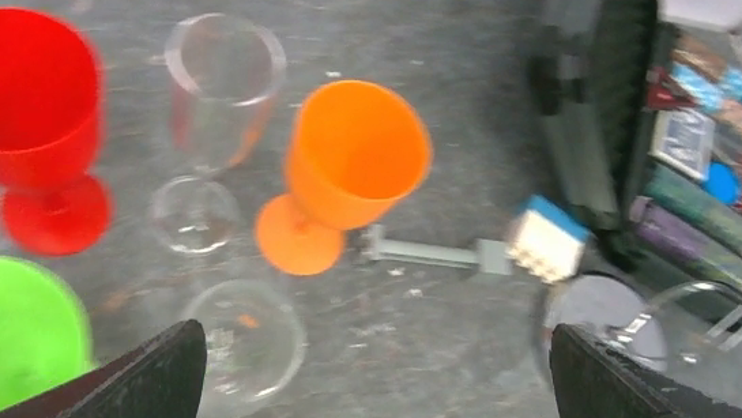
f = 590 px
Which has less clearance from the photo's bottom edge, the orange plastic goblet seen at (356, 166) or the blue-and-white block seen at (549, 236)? The blue-and-white block.
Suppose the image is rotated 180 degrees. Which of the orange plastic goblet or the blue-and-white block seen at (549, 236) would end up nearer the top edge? The blue-and-white block.
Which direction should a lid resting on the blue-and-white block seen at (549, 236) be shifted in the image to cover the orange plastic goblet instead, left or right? Left.
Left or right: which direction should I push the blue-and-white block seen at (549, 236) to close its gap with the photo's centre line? Left.
